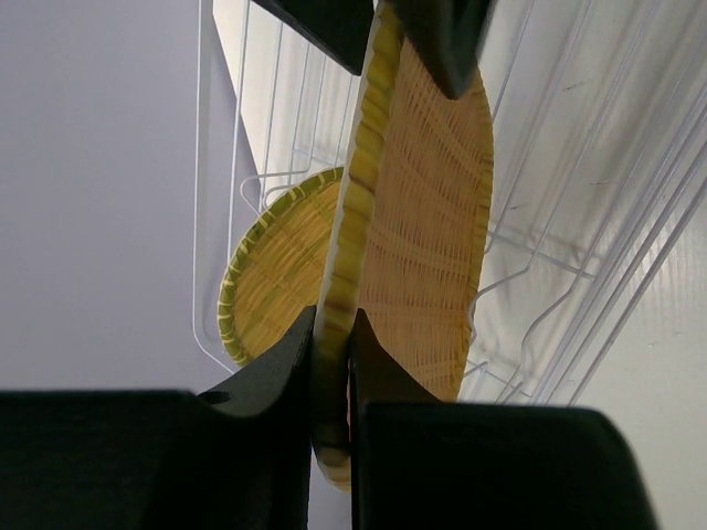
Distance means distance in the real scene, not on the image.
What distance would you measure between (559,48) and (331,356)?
0.257m

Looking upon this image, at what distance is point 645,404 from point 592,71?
0.226 m

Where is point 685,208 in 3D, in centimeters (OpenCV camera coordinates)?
(19.7, -3.5, 25.3)

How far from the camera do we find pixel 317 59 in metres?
0.364

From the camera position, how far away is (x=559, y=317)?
1.032 feet

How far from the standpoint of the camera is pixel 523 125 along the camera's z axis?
0.290 meters

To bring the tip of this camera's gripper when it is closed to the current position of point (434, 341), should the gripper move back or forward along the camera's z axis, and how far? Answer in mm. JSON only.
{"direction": "forward", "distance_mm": 93}

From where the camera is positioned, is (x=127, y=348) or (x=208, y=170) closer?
(x=127, y=348)

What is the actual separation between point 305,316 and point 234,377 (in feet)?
0.164

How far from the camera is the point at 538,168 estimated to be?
292 millimetres

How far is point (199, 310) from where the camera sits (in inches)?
17.57

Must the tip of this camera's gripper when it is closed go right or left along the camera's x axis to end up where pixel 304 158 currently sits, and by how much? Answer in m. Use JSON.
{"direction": "left", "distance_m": 0.039}

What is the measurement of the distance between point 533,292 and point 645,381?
0.094 meters

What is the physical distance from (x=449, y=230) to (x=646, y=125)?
0.460 feet

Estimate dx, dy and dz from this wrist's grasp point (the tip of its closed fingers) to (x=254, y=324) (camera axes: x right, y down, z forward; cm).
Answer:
(-5.7, 1.9, 13.1)

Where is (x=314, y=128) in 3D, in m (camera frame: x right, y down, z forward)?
(-0.034, -0.125, 0.387)

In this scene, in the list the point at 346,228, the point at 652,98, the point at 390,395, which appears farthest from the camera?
the point at 652,98

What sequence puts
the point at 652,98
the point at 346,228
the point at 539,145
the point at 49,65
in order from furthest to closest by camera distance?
the point at 49,65, the point at 539,145, the point at 652,98, the point at 346,228

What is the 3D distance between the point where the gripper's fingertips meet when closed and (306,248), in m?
0.130

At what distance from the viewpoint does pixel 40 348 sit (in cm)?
35.5

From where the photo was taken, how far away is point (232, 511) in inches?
2.25

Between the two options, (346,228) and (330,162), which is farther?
(330,162)

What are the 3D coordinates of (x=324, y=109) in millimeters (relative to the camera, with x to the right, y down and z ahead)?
(-24, -137, 375)

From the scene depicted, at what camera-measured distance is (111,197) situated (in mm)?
386

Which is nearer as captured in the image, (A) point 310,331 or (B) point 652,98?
(A) point 310,331

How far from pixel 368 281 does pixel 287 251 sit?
0.363 ft

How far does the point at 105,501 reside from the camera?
0.030 m
